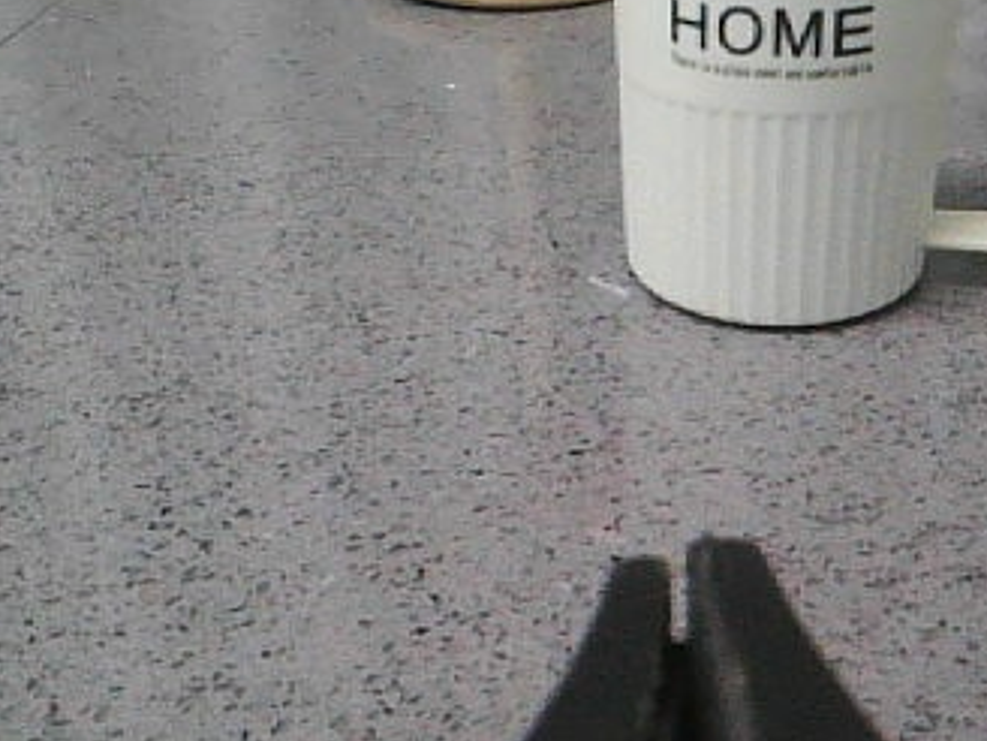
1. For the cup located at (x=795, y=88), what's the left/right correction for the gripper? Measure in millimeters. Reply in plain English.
24 millimeters right to line up with the cup located at (x=795, y=88).
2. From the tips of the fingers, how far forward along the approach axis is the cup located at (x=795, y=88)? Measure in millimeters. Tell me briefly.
Still 213 millimeters.
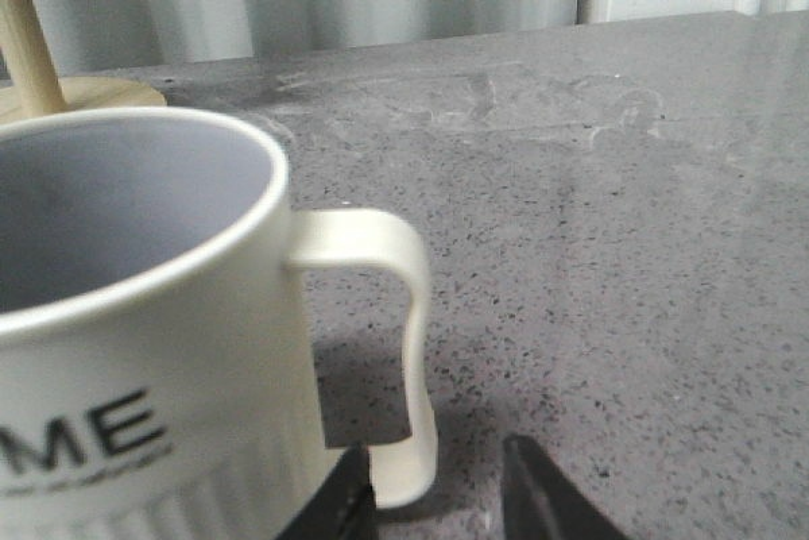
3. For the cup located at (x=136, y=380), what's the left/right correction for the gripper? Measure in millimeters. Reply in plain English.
45 millimeters left to line up with the cup located at (x=136, y=380).
